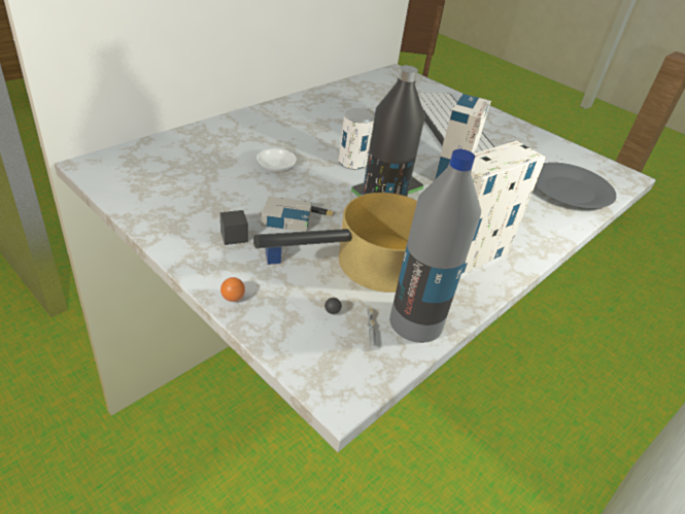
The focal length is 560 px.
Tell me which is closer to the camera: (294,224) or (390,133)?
(390,133)

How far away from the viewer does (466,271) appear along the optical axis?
3.388 feet

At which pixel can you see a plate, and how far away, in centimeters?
(575, 185), 131.8 centimeters

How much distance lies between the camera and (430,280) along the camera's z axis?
80.4cm

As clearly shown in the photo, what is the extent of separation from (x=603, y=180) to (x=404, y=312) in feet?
2.426

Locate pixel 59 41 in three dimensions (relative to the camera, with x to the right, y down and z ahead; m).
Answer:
(-0.531, -0.404, 1.038)

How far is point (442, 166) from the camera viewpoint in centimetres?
123.8

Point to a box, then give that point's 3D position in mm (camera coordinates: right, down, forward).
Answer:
(286, 213), at (-106, -82, 1064)

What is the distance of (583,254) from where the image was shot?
8.658ft

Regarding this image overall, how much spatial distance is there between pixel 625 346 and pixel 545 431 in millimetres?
598

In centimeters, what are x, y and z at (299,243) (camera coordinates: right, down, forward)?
(-6.8, -2.1, 88.2)

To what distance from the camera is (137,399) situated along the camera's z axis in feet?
5.777

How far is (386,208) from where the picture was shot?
1.053 meters

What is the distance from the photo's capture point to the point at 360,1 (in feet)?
5.090

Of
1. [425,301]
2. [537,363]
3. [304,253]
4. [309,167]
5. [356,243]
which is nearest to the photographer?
[425,301]

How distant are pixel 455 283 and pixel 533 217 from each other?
0.461 metres

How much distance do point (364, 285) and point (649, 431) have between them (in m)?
1.463

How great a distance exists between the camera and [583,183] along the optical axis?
1330mm

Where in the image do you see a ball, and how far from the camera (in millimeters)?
(233,289), 882 millimeters

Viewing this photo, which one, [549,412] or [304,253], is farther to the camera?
[549,412]
